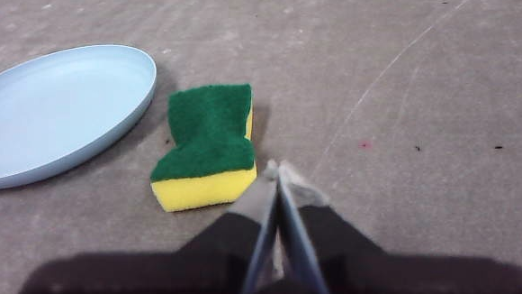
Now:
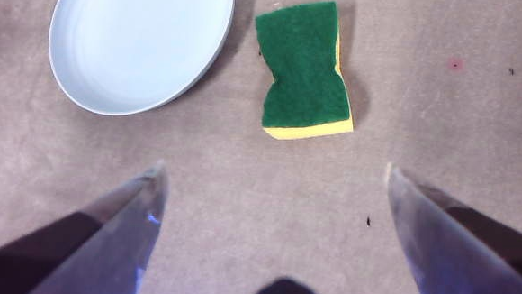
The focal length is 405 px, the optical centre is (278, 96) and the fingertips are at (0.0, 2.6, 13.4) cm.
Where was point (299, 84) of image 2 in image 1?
[202, 141]
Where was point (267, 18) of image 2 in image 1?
[182, 94]
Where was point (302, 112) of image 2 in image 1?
[201, 161]
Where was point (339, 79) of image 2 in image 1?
[247, 140]
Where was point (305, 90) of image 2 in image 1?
[208, 144]
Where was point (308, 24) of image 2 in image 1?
[222, 97]
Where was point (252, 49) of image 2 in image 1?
[160, 138]
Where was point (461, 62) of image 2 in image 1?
[369, 143]
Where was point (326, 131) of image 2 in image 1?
[225, 188]
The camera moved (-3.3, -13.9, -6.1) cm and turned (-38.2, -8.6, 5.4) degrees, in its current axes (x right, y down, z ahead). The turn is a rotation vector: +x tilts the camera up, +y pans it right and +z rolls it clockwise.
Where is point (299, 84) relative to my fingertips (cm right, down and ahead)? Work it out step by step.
Same point in image 1: (202, 141)
Lens distortion: small
With the camera's turn undone = (202, 141) rotated by (38.2, 8.6, -5.4) degrees = (250, -148)
Shift in y = -148 − 84 = -232 px
Pixels from centre = -148 − 96 = -244 px
Depth = (focal length × move down − pixels from centre × move ahead) ÷ shift = (405 × (-13.9) − (-244) × (-6.1)) ÷ (-232) = (-5629.5 − 1488.4) ÷ (-232) = -7117.9 ÷ (-232) = 30.7 cm
Right of the camera = (x − centre x) × depth ÷ focal length = (299 − 278) × 30.7 ÷ 405 = 1.6 cm
Down from the camera = (y − centre y) × depth ÷ focal length = (84 − 96) × 30.7 ÷ 405 = -0.9 cm
Offset = (right, down, depth) − fingertips = (1.6, -0.9, 30.7) − (0.0, 2.6, 13.4) = (1.6, -3.5, 17.3) cm
Would the fingertips close on that exact spot? no
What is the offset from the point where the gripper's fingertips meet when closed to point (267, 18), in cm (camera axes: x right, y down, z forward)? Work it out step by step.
Same point in image 1: (182, 94)
Lens distortion: small
With the camera's turn undone = (182, 94) rotated by (38.2, 8.6, -5.4) degrees = (215, -211)
Shift in y = -211 − 18 = -229 px
Pixels from centre = -211 − 96 = -307 px
Depth = (focal length × move down − pixels from centre × move ahead) ÷ shift = (405 × (-13.9) − (-307) × (-6.1)) ÷ (-229) = (-5629.5 − 1872.7) ÷ (-229) = -7502.2 ÷ (-229) = 32.8 cm
Right of the camera = (x − centre x) × depth ÷ focal length = (267 − 278) × 32.8 ÷ 405 = -0.9 cm
Down from the camera = (y − centre y) × depth ÷ focal length = (18 − 96) × 32.8 ÷ 405 = -6.3 cm
Offset = (right, down, depth) − fingertips = (-0.9, -6.3, 32.8) − (0.0, 2.6, 13.4) = (-0.9, -8.9, 19.4) cm
Would the fingertips close on that exact spot? no
